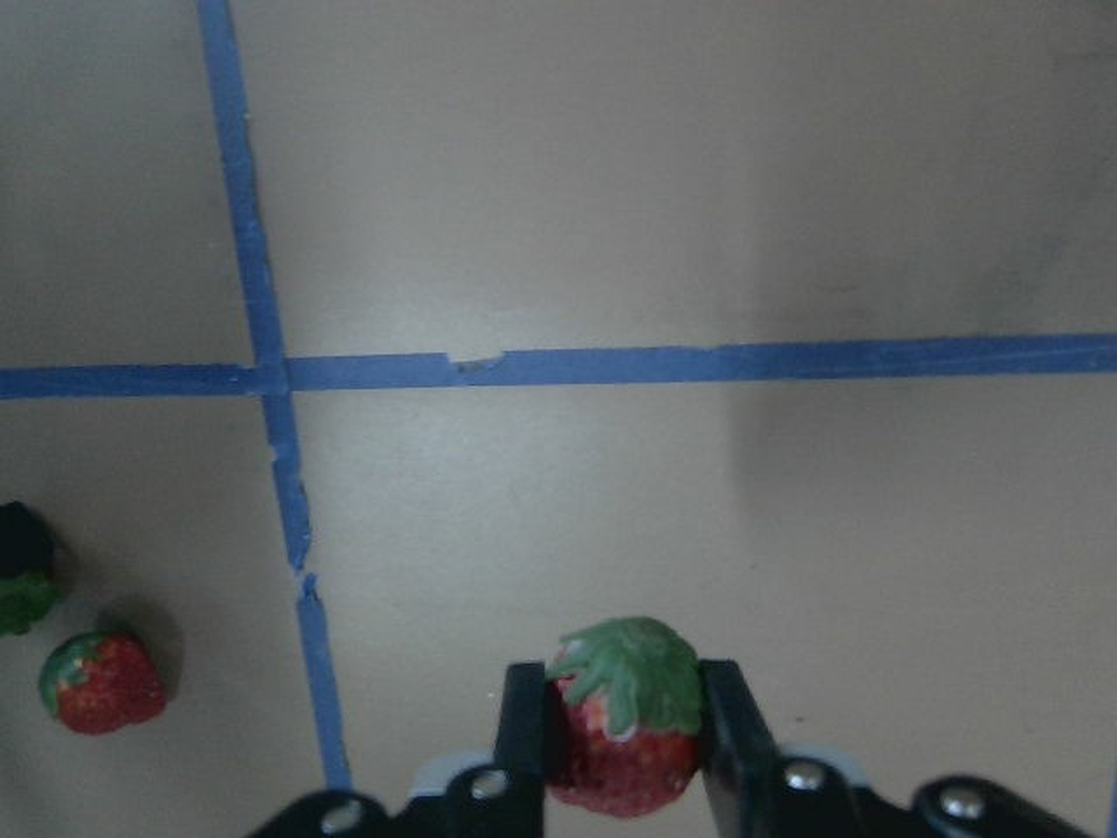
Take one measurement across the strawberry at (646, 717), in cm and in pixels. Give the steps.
Real size ≈ 2.5 cm
Edges: (562, 716), (699, 718)
Size in the image = √((699 - 562)² + (718 - 716)²) = 137 px
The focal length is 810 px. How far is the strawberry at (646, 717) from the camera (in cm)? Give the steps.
Distance = focal length × real size / size in the image = 810 × 2.5 / 137 = 14.8 cm
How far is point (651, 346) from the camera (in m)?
0.218
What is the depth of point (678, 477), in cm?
22.6
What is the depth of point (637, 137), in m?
0.204
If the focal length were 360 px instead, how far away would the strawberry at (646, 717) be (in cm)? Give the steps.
Distance = focal length × real size / size in the image = 360 × 2.5 / 137 = 6.6 cm
